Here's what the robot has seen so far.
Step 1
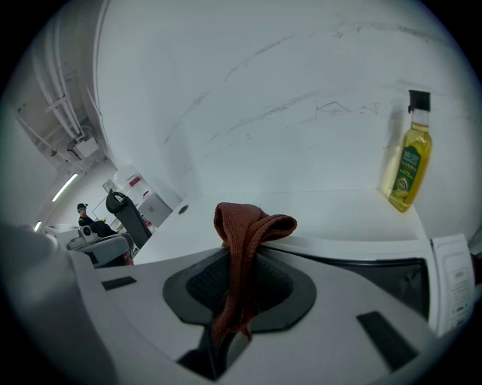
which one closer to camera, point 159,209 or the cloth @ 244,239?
the cloth @ 244,239
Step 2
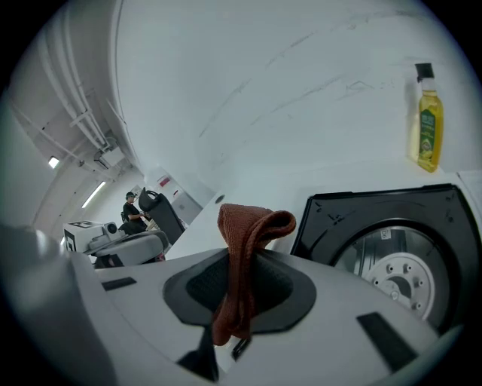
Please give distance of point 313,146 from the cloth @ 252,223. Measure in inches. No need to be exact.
about 12 inches
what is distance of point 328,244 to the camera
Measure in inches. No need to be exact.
about 4 inches
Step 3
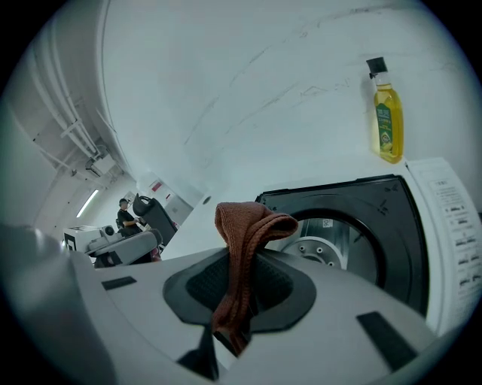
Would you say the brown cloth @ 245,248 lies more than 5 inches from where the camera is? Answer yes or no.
no
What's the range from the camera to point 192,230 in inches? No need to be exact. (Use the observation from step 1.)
about 15 inches
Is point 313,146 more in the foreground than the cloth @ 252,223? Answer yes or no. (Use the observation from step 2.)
no
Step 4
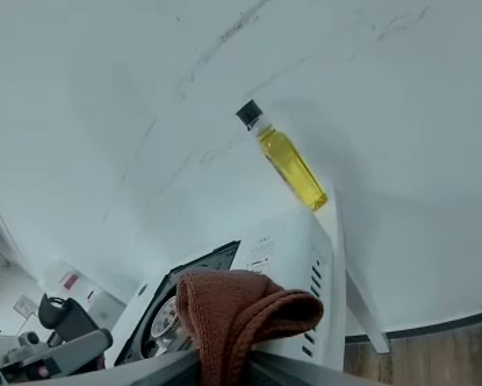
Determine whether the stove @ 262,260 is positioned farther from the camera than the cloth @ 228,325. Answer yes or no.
yes
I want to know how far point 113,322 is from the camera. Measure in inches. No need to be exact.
about 49 inches
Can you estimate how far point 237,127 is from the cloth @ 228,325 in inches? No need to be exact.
about 14 inches
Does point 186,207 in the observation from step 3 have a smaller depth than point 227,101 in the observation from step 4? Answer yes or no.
no
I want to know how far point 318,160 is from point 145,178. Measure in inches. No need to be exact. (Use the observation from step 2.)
about 65 inches
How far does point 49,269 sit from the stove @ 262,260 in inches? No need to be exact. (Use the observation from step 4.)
about 75 inches
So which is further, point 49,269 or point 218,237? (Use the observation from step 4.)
point 49,269
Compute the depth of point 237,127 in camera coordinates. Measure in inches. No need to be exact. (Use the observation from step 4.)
about 15 inches
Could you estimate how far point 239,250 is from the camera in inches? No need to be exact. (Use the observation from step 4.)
about 10 inches
